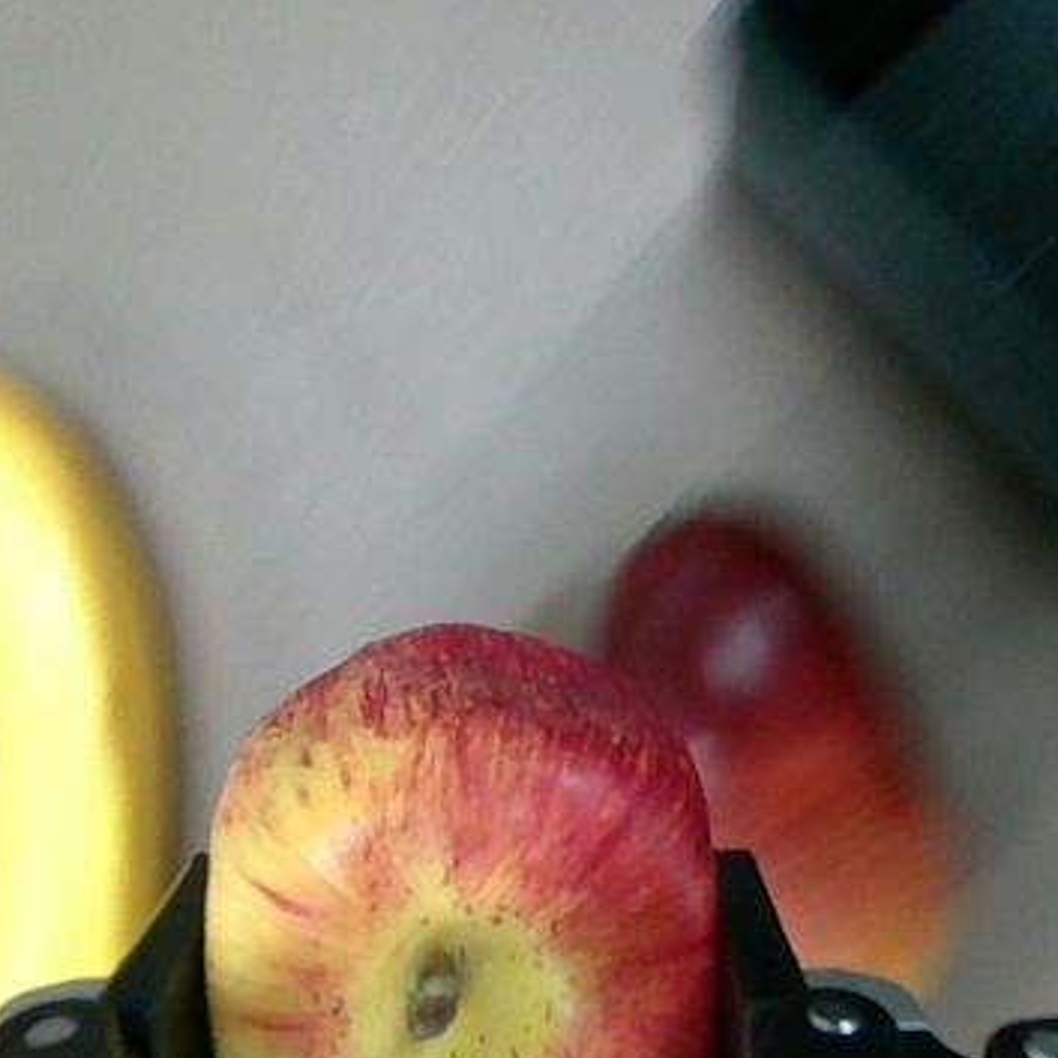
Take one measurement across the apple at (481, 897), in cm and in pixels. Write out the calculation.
Physical span ≈ 6.0 cm
Opposite edges: (208, 897), (714, 897)
Span in the image = 714 - 208 = 506 px
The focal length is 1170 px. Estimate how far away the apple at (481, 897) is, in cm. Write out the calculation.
Depth = focal length · physical span / span in the image = 1170 · 6.0 / 506 = 13.9 cm
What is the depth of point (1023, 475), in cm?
28.3
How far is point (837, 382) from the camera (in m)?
0.284
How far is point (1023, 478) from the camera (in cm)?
28.3
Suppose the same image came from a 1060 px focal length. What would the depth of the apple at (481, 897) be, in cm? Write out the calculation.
Depth = focal length · physical span / span in the image = 1060 · 6.0 / 506 = 12.6 cm
